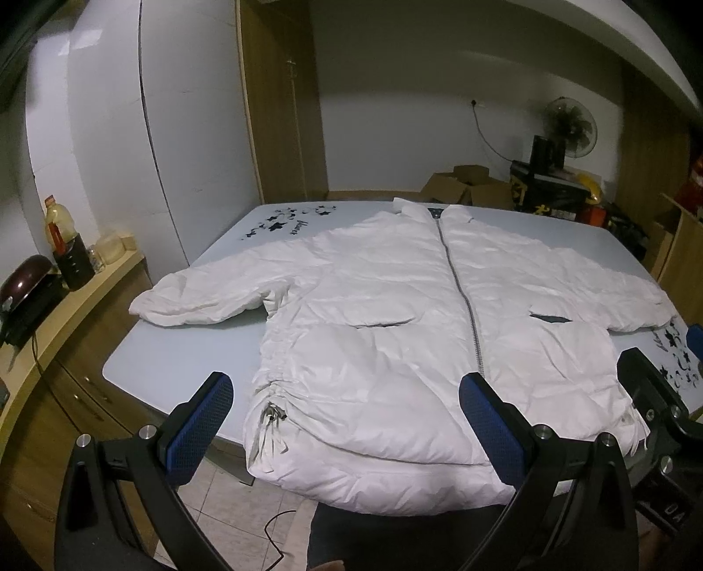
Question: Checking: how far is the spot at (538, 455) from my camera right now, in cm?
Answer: Approximately 5.3 centimetres

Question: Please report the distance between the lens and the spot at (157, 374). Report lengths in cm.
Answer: Approximately 37.6 centimetres

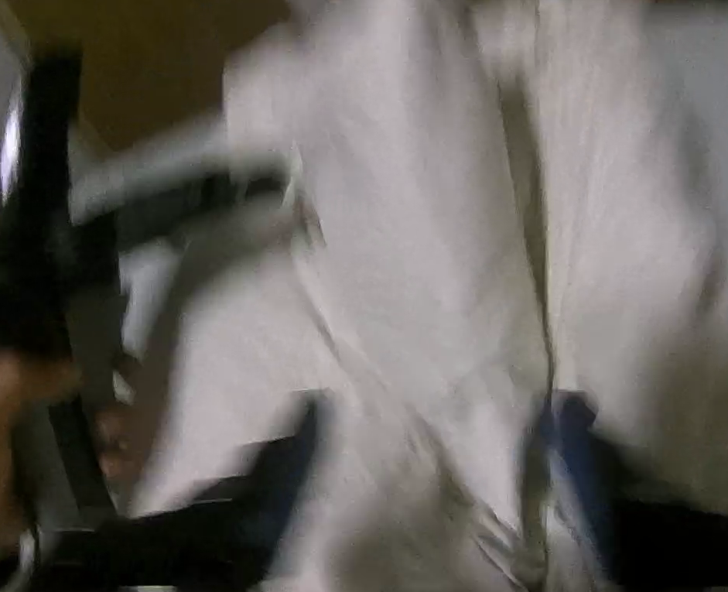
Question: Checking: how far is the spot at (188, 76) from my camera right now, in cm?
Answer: Approximately 112.8 centimetres

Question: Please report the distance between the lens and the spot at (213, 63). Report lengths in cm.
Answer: Approximately 120.1 centimetres

